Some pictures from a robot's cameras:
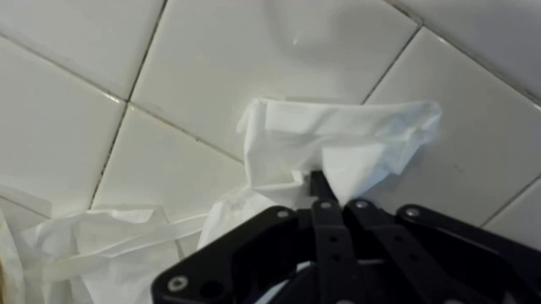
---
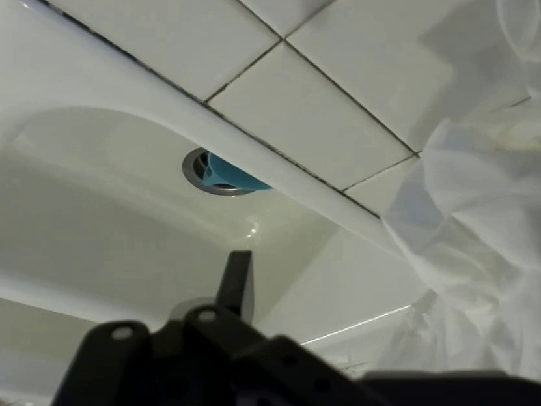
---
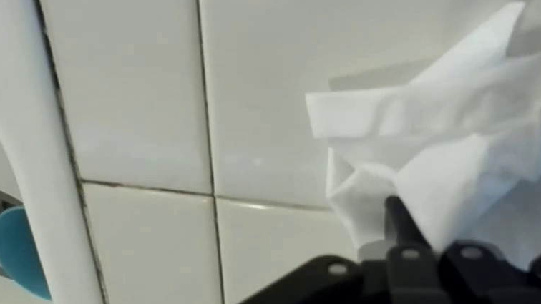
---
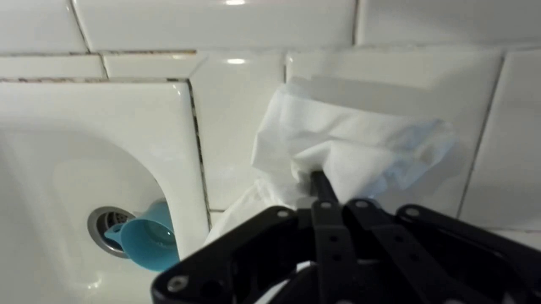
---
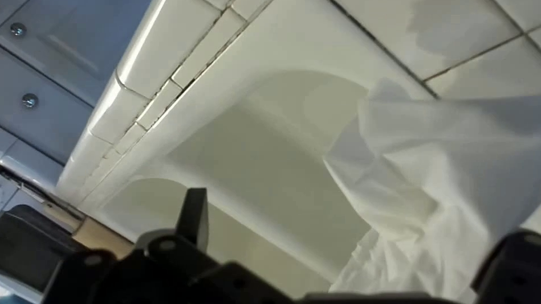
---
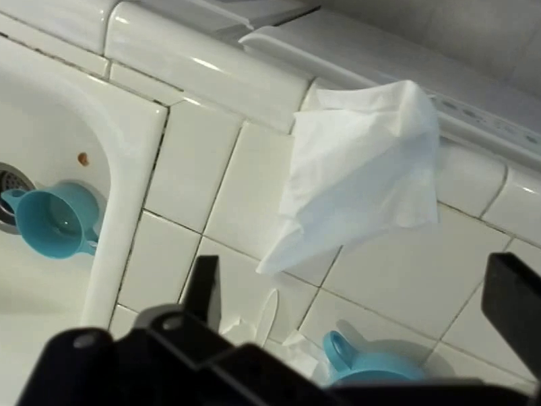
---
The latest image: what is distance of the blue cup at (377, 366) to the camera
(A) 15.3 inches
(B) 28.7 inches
A
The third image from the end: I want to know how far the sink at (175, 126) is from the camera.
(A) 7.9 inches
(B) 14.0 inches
A
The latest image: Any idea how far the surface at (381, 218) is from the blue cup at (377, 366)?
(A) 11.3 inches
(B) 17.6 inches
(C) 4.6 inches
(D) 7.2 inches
C
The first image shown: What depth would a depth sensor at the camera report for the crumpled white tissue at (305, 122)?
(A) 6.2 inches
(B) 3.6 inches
A
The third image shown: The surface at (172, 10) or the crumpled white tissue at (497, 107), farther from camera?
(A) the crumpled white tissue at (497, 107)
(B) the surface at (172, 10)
B
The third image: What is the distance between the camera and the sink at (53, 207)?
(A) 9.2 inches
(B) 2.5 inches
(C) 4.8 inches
A
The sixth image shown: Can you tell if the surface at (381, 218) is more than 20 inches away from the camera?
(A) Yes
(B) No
B
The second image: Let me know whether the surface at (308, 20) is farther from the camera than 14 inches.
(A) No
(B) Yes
A
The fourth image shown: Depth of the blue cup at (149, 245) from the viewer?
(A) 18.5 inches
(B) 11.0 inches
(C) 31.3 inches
A
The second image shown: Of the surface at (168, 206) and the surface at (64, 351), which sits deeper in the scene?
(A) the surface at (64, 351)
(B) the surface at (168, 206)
A
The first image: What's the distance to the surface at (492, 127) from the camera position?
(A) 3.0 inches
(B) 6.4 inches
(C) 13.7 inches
B
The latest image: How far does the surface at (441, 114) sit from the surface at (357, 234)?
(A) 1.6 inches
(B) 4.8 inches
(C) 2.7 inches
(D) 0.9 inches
B
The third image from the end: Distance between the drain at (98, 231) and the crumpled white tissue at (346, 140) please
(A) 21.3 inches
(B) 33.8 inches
A
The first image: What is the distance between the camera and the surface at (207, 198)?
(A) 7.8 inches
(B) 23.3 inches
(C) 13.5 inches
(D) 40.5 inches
A
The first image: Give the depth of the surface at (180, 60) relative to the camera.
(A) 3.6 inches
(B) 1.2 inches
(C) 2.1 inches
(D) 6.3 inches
D
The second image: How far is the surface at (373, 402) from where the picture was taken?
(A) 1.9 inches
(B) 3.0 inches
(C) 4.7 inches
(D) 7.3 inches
B
